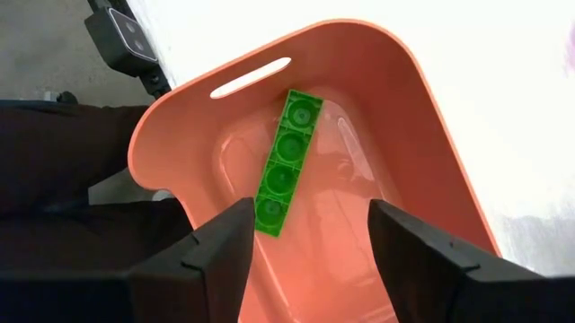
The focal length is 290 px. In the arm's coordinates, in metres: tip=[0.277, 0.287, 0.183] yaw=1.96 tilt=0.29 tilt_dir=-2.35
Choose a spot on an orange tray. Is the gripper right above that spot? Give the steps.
Orange tray: at (431, 197)
Going straight down, the gripper lands at: (318, 162)
Offset right in the image ≈ 0.088 m
Offset up in the image ≈ -0.020 m
Image right, in the arm's axes = (cos(yaw), sin(yaw)) = (cos(1.96), sin(1.96)) = (-0.379, 0.925)
Image up, in the arm's axes = (-sin(yaw), cos(yaw)) = (-0.925, -0.379)
Move = offset right × image right + offset up × image up = 0.088 × (-0.379, 0.925) + (-0.020) × (-0.925, -0.379) = (-0.015, 0.089) m
Target = tip + move = (0.277, 0.287) + (-0.015, 0.089) = (0.262, 0.376) m
Distance to move = √((-0.015)² + 0.089²) = 0.090 m
Lined up (within 0.02 m)? 0.090 ≥ 0.02, so no
